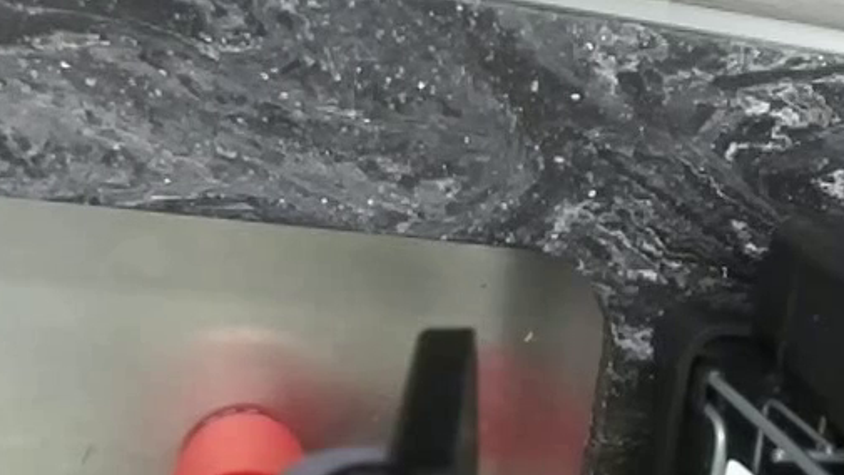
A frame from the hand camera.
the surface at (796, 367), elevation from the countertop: 0.08 m
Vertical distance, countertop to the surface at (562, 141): 0.00 m
